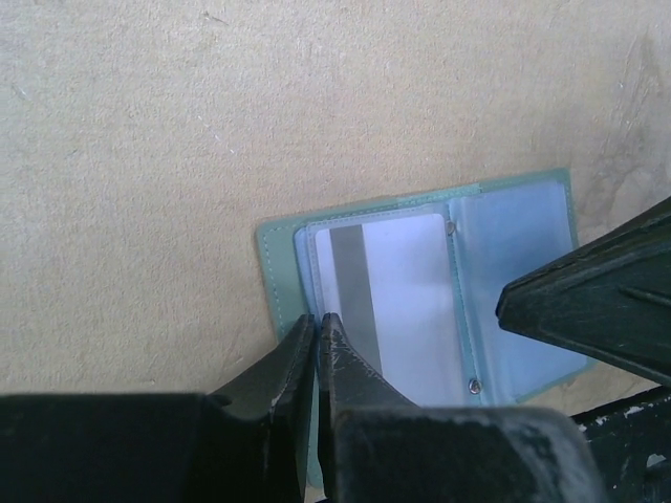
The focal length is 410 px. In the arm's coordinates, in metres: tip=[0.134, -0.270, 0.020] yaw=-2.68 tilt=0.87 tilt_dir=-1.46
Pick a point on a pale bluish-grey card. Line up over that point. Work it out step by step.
Pale bluish-grey card: at (404, 304)
Spot straight below the gripper: (310, 319)
Gap right in the picture ≈ 0.039 m
Gap up in the picture ≈ 0.004 m
Picture right, in the arm's axes = (cos(yaw), sin(yaw)) = (cos(-2.68), sin(-2.68)) = (-0.895, -0.445)
Picture up, in the arm's axes = (-sin(yaw), cos(yaw)) = (0.445, -0.895)
Move = gap right × picture right + gap up × picture up = 0.039 × (-0.895, -0.445) + 0.004 × (0.445, -0.895) = (-0.033, -0.021) m
New position = tip + move = (0.134, -0.270) + (-0.033, -0.021) = (0.101, -0.291) m
Length of the move = √((-0.033)² + (-0.021)²) = 0.039 m
Lined up to begin with (within 0.02 m)? 0.039 ≥ 0.02, so no
